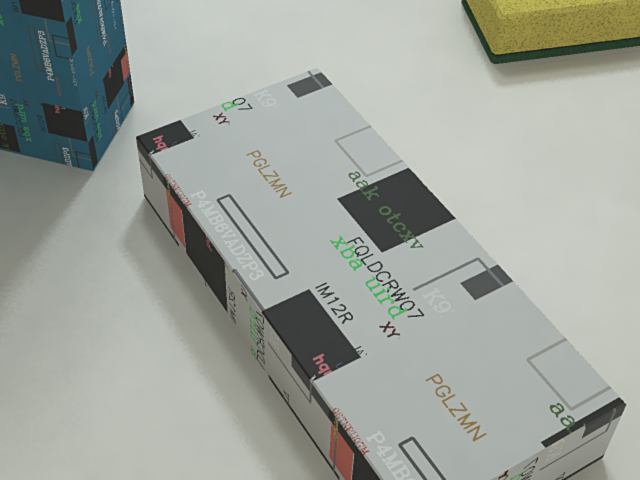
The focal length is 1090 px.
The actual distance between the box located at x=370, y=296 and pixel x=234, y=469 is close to 9cm.
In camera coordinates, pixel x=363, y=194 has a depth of 49cm.
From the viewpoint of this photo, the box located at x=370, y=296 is 45cm away.
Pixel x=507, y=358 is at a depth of 43cm.
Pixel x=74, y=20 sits 49cm from the camera.
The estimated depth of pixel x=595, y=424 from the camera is 42cm.
